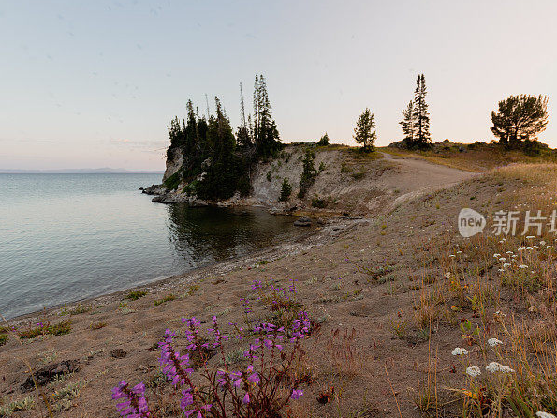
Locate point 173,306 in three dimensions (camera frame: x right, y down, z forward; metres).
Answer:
(-3.71, 3.48, 9.72)

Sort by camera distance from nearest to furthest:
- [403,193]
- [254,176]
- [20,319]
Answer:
[20,319] < [403,193] < [254,176]

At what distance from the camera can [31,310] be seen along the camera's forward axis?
14.2 meters

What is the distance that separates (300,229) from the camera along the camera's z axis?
29820 mm

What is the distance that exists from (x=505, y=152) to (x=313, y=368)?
2892 inches

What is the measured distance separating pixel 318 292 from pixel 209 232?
79.3ft

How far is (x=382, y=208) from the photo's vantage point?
33020 millimetres

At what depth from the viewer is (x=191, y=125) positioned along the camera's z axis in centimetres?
7944

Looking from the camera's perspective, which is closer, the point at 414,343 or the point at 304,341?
the point at 414,343

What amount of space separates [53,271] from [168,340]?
72.2ft

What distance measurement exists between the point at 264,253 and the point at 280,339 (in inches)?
674

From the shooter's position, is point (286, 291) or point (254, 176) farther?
point (254, 176)

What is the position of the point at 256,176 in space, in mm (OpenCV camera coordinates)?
(-4446, -6392, 56454)

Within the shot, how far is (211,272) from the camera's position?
18.2m

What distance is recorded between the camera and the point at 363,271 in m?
9.00

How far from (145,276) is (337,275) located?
14.3m

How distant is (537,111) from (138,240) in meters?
75.6

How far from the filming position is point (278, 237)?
88.4 feet

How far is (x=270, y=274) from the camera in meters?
12.9

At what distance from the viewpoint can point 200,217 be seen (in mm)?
39310

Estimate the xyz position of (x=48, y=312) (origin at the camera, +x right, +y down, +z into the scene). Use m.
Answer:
(-11.08, 5.05, 13.46)

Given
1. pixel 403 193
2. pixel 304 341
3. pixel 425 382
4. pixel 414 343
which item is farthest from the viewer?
pixel 403 193

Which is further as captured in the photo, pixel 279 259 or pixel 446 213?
pixel 279 259
